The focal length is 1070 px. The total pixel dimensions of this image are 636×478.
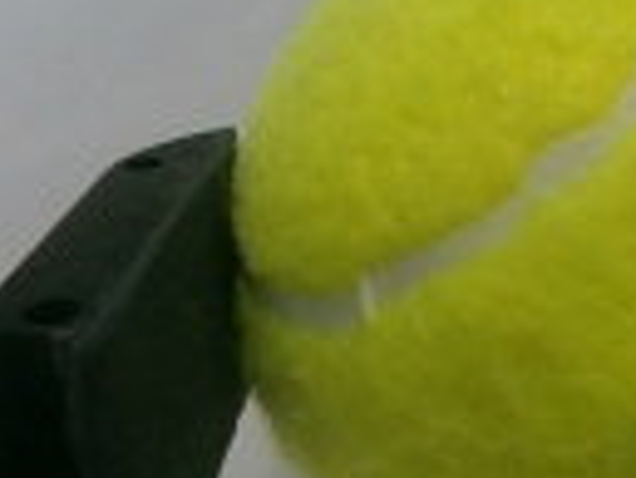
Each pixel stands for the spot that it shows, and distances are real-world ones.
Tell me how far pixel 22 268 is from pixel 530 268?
4.0 centimetres

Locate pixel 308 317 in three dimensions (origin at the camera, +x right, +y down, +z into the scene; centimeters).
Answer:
(0.0, 0.6, 7.9)

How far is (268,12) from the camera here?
0.19 meters

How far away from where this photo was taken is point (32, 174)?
0.18 meters

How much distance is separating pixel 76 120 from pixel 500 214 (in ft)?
0.42

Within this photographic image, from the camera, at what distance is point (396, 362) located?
0.234ft

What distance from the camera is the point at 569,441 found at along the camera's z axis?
66 millimetres

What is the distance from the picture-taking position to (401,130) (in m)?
0.07

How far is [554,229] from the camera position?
63 mm

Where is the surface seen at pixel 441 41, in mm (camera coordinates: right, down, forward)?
(8, -12, 68)

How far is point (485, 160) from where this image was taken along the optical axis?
0.07m

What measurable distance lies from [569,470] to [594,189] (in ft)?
0.06

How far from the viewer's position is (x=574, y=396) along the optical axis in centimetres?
6.5

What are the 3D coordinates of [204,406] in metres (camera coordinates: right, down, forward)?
(-0.009, 0.014, 0.093)

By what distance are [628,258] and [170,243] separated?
3.9cm

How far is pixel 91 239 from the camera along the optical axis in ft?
0.29
